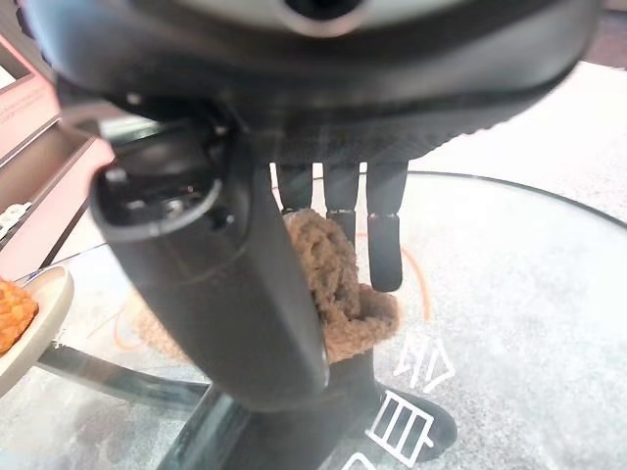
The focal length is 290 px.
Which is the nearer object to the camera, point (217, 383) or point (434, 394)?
point (217, 383)

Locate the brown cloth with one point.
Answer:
[338,294]

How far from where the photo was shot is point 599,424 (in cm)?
12.2

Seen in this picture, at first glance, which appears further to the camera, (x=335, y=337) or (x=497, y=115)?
(x=335, y=337)

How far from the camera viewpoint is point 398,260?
5.09 inches

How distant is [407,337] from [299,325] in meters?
0.129

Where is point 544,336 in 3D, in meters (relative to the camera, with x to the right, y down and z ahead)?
(0.127, 0.050, 0.160)

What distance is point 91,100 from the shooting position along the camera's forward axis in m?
0.047

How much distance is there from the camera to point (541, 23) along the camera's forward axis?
4.1 cm

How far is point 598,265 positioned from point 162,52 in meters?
0.304

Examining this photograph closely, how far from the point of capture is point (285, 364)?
7.5 cm

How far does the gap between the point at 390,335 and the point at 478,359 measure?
78 millimetres

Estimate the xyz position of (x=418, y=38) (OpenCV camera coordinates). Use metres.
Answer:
(0.016, -0.031, 0.043)

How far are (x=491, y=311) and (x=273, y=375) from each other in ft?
0.525

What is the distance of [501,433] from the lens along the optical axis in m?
0.130

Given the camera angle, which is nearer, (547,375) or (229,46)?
(229,46)

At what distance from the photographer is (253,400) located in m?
0.083

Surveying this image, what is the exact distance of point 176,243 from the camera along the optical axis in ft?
0.160
